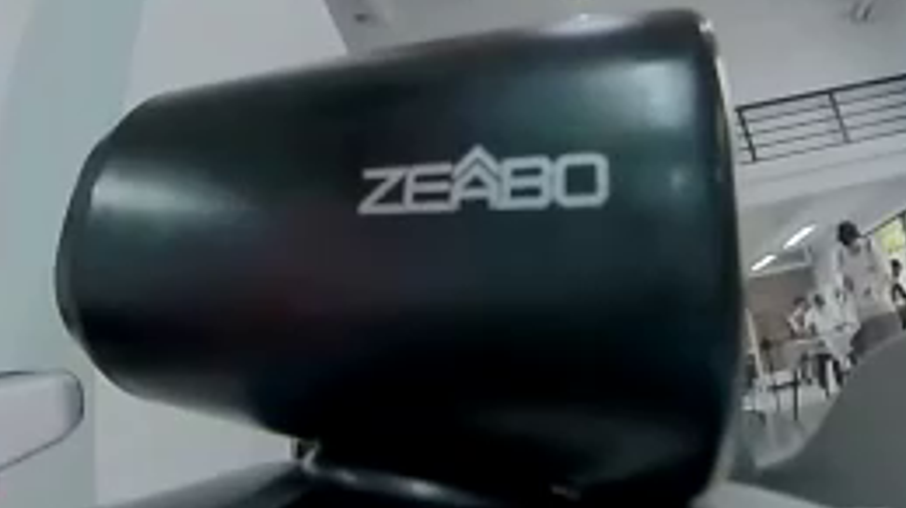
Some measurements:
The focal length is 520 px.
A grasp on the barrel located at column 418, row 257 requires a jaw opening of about 8 cm.
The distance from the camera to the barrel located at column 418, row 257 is 8 cm.
